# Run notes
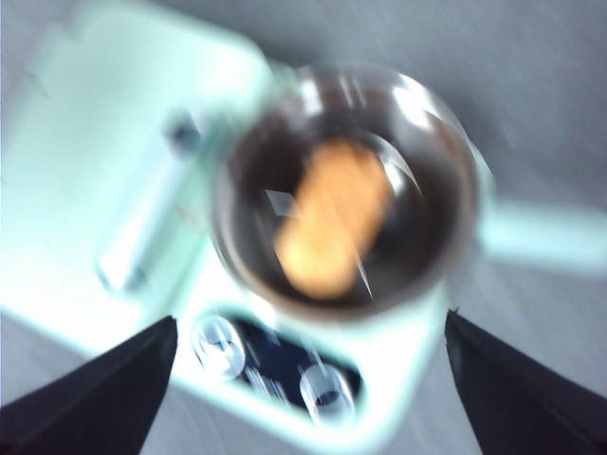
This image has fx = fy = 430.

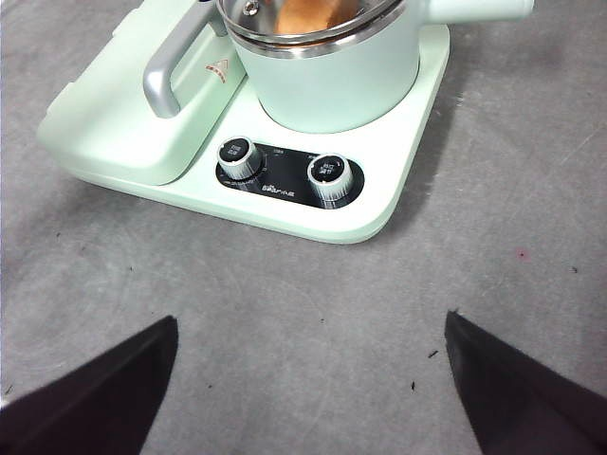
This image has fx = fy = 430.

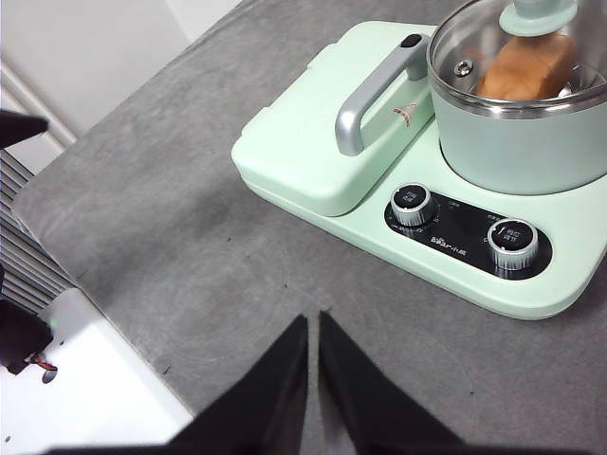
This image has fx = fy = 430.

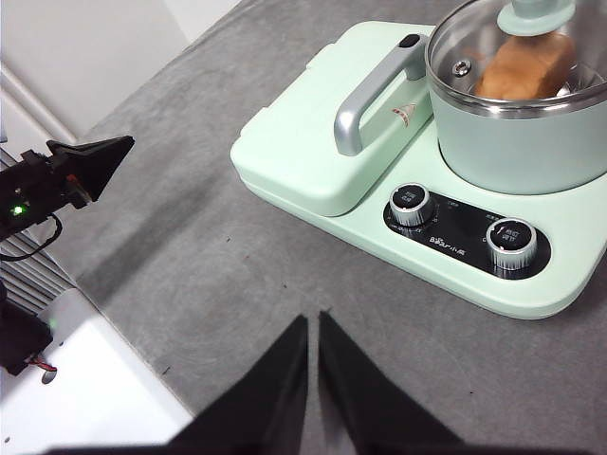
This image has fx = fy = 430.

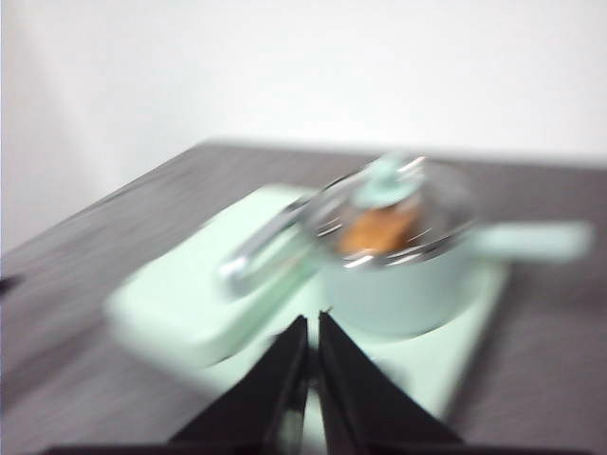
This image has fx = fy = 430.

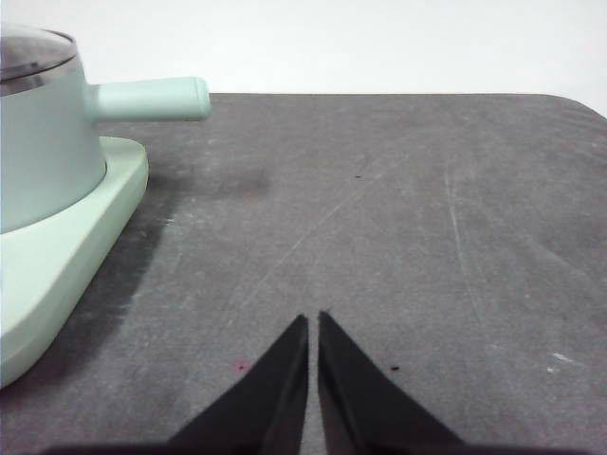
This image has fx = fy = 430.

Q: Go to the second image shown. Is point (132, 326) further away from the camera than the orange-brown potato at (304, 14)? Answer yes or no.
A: Yes
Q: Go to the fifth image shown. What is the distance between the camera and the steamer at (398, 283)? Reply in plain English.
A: 345 millimetres or so.
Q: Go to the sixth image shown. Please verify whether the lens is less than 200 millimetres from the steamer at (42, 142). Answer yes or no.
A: No
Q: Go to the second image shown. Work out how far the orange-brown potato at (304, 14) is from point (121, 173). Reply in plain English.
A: My estimate is 208 millimetres.
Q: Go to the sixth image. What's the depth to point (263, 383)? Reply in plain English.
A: 84 millimetres.
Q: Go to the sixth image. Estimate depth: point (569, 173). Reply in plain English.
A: Depth: 474 millimetres.
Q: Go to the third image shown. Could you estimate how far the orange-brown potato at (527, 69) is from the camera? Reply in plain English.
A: Its depth is about 309 millimetres.
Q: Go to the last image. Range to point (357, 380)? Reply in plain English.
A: Point (357, 380) sits about 84 millimetres away.
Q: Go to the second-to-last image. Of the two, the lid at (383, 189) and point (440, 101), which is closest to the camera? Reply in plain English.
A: The lid at (383, 189) is closer to the camera.
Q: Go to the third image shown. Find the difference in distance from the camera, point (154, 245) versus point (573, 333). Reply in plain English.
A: I'd say 221 millimetres.
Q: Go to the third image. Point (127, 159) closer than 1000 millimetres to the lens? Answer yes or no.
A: Yes
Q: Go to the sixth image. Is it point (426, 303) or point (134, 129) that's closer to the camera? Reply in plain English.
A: Point (426, 303), I think.
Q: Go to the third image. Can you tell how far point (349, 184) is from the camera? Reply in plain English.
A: Close to 379 millimetres.
